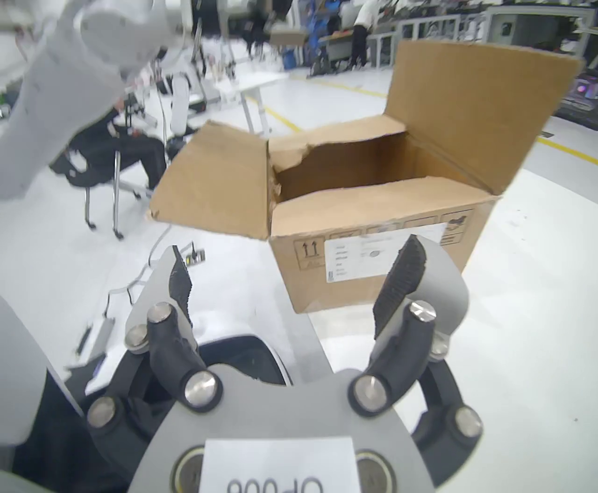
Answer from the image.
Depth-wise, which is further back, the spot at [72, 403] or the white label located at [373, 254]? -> spot at [72, 403]
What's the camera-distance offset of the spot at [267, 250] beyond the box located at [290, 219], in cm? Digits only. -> 109.5
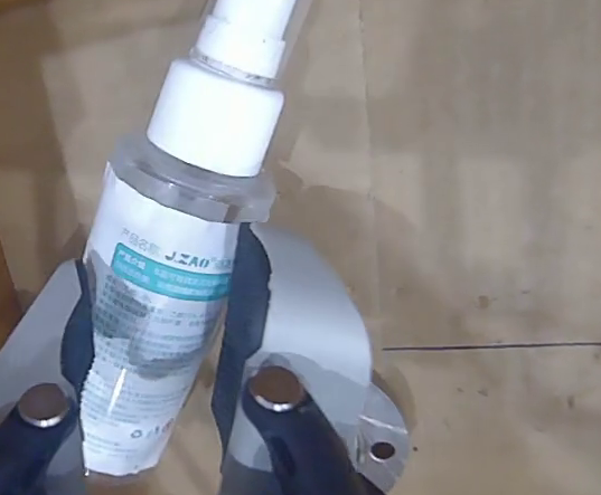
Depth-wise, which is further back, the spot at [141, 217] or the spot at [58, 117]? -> spot at [58, 117]
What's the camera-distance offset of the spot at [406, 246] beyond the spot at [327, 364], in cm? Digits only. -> 5.2
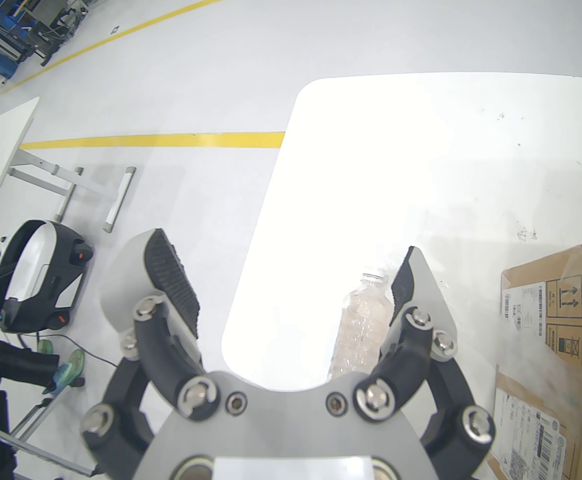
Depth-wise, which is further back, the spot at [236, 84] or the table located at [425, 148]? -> spot at [236, 84]
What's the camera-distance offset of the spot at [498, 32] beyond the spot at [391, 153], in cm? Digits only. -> 63.1
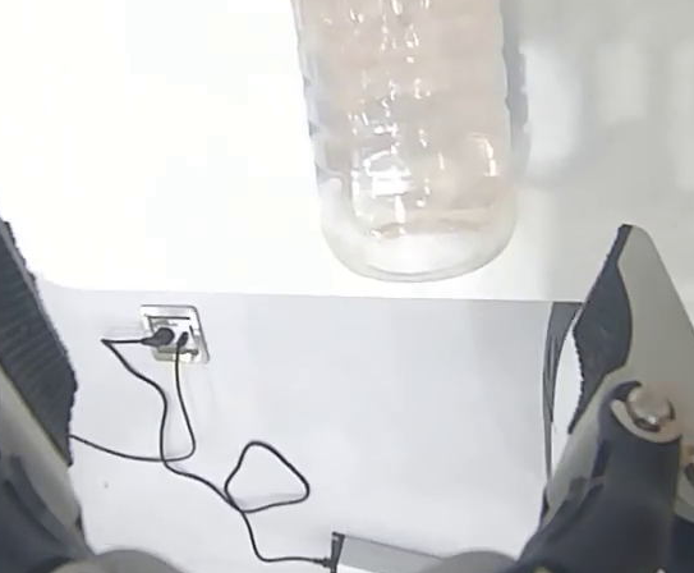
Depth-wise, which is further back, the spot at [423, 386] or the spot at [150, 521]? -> spot at [150, 521]
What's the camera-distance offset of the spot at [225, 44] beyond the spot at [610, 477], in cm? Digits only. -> 15.0
